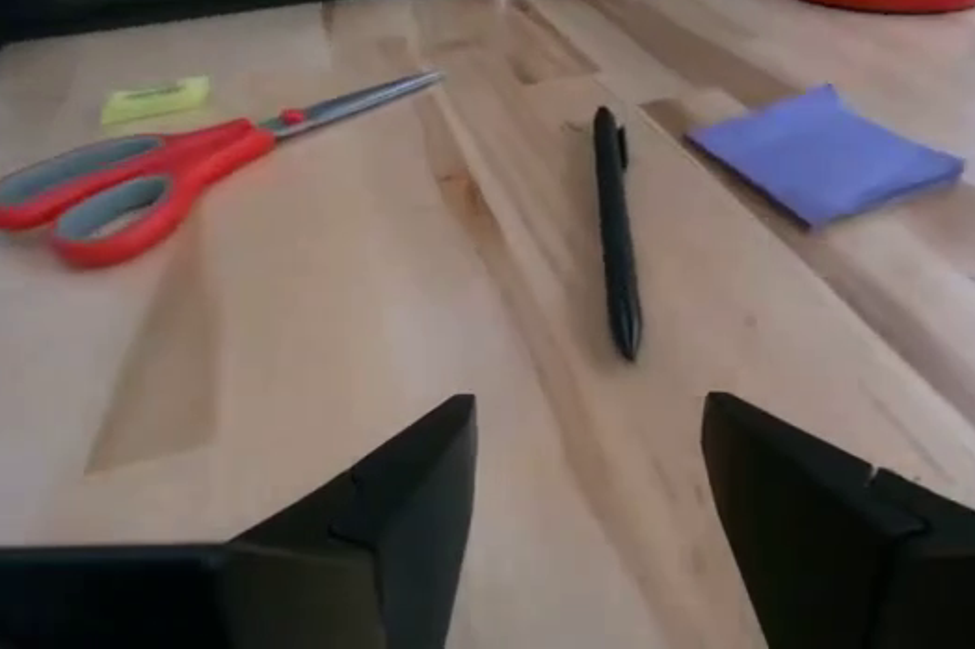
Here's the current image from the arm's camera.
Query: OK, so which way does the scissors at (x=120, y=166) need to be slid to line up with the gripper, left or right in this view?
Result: right
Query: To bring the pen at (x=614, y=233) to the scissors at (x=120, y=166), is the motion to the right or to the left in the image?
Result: left
